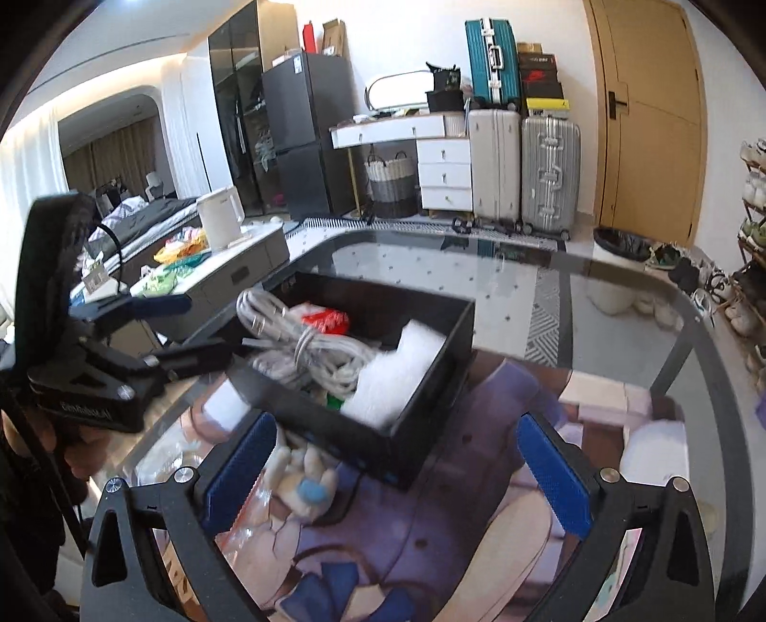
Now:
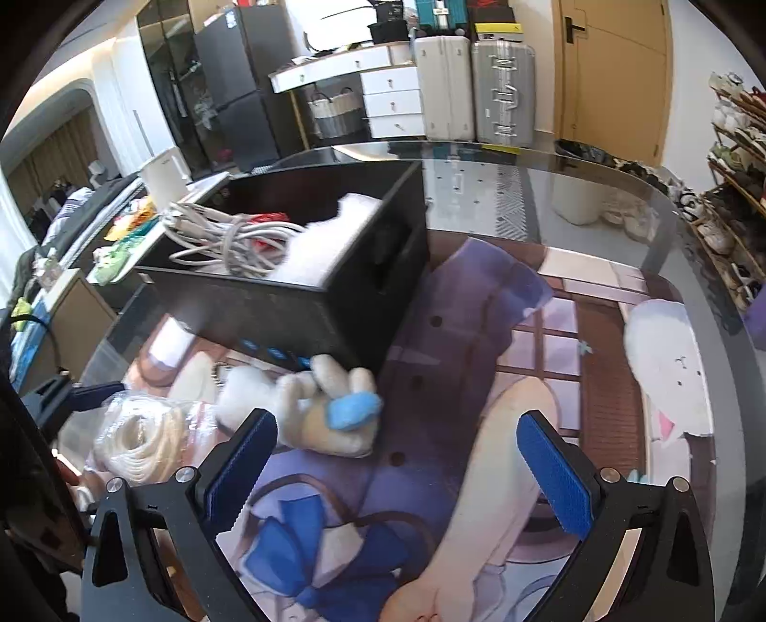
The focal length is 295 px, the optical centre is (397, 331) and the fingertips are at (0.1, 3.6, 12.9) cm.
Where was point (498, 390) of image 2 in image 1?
[507, 500]
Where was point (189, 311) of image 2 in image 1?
[249, 385]
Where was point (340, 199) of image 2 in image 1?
[404, 328]
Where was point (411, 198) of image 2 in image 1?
[463, 338]
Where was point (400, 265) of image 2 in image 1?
[446, 396]
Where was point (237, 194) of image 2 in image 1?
[302, 283]
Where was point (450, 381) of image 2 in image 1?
[471, 489]
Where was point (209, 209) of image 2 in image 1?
[282, 305]
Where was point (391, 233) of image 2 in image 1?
[443, 367]
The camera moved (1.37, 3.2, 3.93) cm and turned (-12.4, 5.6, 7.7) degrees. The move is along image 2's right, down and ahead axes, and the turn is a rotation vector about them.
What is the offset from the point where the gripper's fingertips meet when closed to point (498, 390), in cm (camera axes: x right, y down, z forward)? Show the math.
Match in image 1: (507, 500)
Lens distortion: too large to triangulate
Estimated depth ≈ 14.0 cm
Right of the camera ≈ 5.1 cm
Down from the camera ≈ 3.0 cm
Offset = (right, down, depth) - fingertips = (5.1, 3.0, 14.0) - (0.1, 3.6, 12.9) = (5.0, -0.6, 1.1) cm
Is that point where the fingertips would close? maybe
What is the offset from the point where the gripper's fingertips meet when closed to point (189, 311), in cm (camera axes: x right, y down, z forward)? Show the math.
Match in image 1: (249, 385)
Lens distortion: too large to triangulate
Estimated depth ≈ 15.4 cm
Right of the camera ≈ -13.4 cm
Down from the camera ≈ -1.3 cm
Offset = (right, down, depth) - fingertips = (-13.4, -1.3, 15.4) - (0.1, 3.6, 12.9) = (-13.5, -4.9, 2.5) cm
Is that point where the fingertips would close? no
